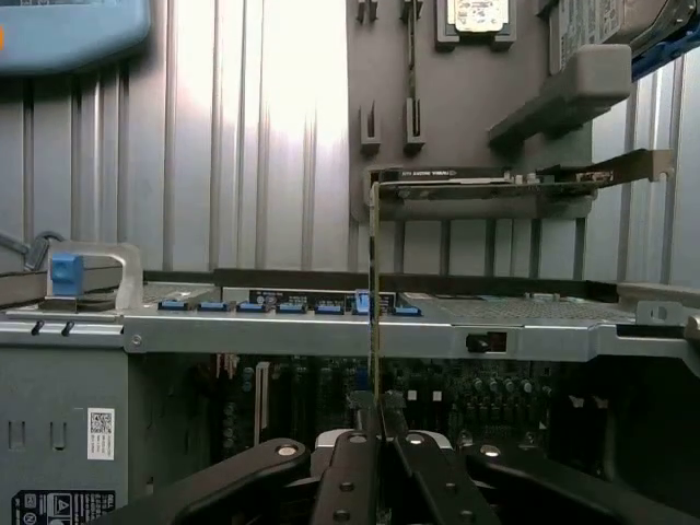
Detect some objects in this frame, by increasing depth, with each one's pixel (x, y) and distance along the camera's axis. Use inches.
gray plastic holder: [596, 78]; 8.9 in
light blue plastic device: [38, 36]; 12.6 in

